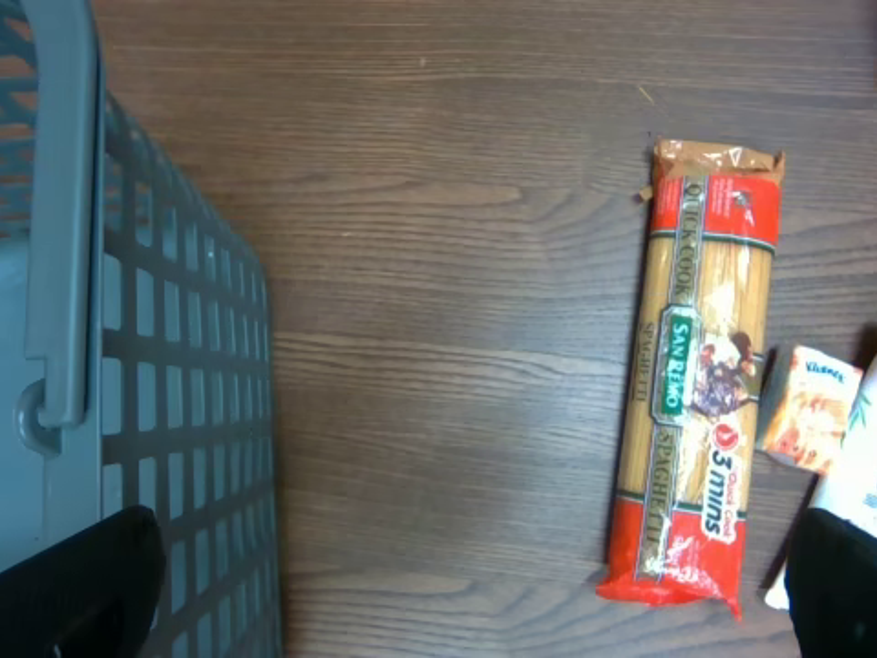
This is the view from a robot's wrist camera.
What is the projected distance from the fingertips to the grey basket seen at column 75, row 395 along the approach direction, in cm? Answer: 6.9 centimeters
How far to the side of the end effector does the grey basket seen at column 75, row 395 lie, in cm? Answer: left 10.9 centimeters
